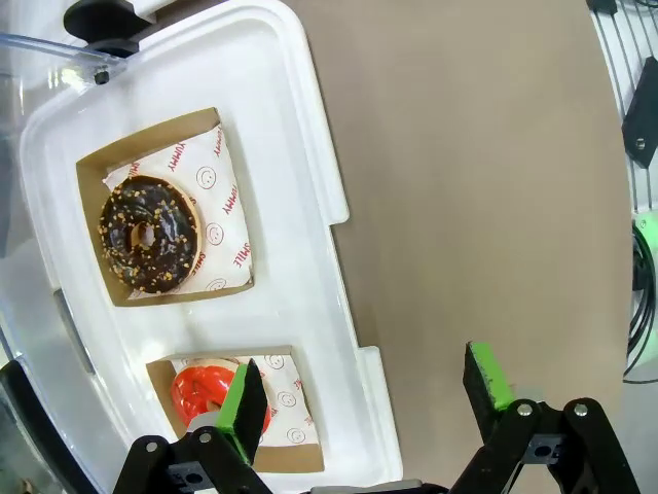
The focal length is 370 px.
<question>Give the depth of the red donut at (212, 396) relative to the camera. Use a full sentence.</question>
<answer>The range from the camera to the red donut at (212, 396) is 0.287 metres.</answer>
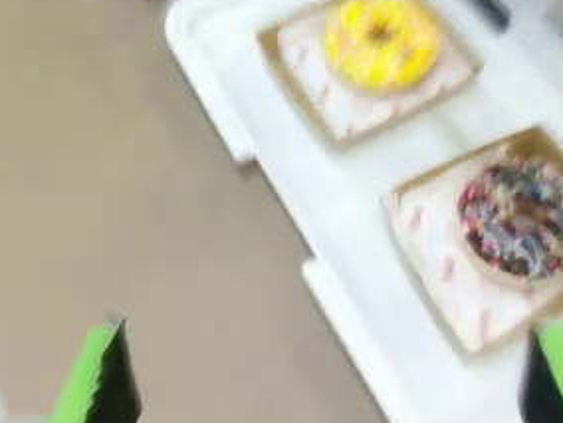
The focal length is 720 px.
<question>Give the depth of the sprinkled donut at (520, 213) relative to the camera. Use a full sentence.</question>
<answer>The range from the camera to the sprinkled donut at (520, 213) is 0.477 metres.</answer>
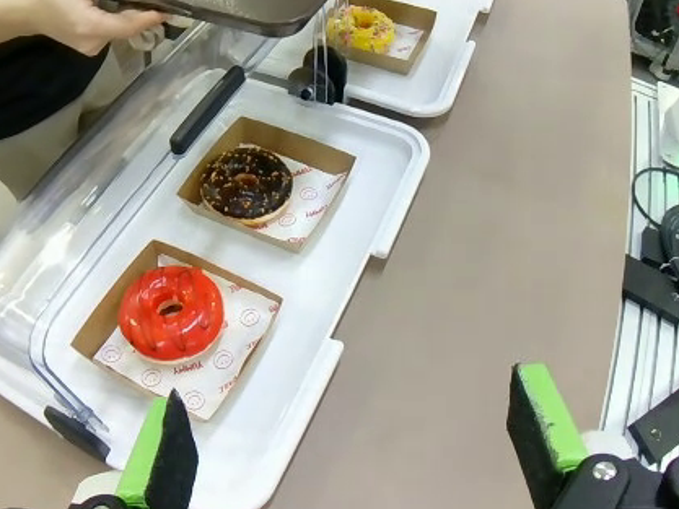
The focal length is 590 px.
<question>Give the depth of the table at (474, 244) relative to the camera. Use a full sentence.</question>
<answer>The range from the camera to the table at (474, 244) is 0.594 metres.</answer>
